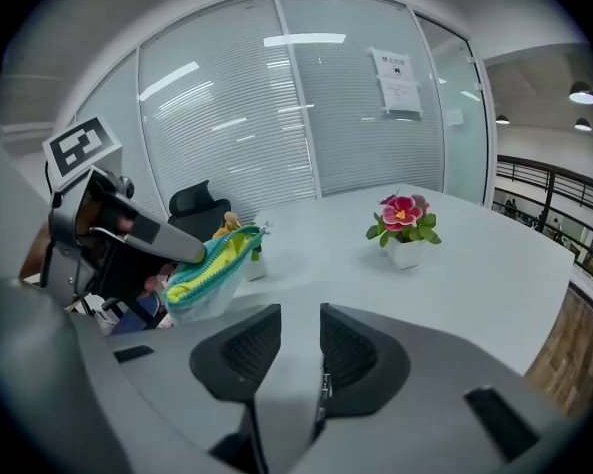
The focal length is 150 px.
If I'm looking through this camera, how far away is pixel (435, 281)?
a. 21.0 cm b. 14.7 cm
a
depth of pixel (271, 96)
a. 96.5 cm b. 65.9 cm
b
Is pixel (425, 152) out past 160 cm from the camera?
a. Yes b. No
b
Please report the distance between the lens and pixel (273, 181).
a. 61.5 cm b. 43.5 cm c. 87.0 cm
c
